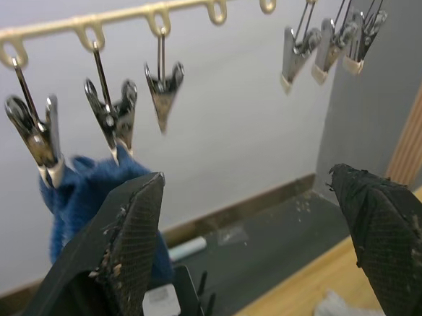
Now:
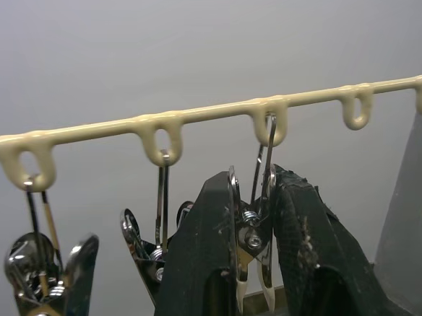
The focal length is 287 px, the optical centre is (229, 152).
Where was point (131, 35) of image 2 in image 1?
out of view
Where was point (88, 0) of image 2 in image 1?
out of view
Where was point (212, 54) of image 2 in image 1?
out of view
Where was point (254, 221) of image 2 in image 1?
[162, 89]
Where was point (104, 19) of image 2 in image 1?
out of view
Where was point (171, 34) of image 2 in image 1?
out of view
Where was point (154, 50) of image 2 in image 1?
out of view
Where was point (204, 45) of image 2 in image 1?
out of view
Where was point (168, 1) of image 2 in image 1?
out of view
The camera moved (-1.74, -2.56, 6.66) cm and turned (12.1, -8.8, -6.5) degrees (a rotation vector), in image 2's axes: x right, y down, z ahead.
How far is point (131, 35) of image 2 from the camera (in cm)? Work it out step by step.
Same point in image 1: out of view, so can't triangulate
Depth ≈ 59.5 cm
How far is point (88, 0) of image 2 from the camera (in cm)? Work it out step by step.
Same point in image 1: out of view, so can't triangulate
Depth ≈ 55.2 cm
